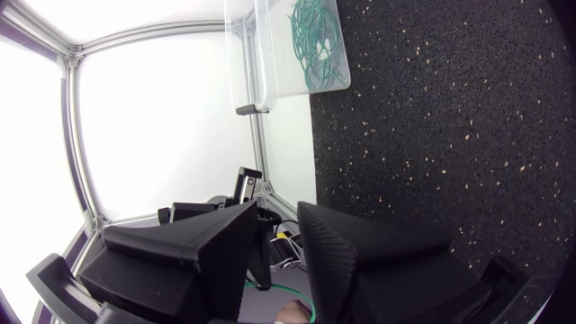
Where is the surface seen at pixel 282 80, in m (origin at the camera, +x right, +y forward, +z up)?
(0.004, 0.263, 0.096)

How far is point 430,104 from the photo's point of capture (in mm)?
212

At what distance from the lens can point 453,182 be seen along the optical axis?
0.641 feet

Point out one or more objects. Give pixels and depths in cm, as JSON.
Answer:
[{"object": "bin", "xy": [271, 54], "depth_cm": 23.7}]

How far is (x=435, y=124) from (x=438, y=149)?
3.4 cm

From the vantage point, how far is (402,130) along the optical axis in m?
0.264

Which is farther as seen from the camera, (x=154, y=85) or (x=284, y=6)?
(x=154, y=85)

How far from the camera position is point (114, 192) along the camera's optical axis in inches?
23.67

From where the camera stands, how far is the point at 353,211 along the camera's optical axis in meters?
0.395

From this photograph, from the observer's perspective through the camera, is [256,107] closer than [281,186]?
Yes

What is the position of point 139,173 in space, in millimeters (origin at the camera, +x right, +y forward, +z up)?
(-531, 646, -82)

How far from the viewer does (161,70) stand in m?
0.628

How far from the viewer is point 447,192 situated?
0.204 metres

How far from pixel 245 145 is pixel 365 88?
0.590 meters

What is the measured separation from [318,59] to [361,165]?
0.661ft

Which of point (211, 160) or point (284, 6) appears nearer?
point (284, 6)

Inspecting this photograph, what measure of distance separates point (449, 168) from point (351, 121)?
0.200 m

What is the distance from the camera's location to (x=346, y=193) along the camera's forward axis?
0.407 metres
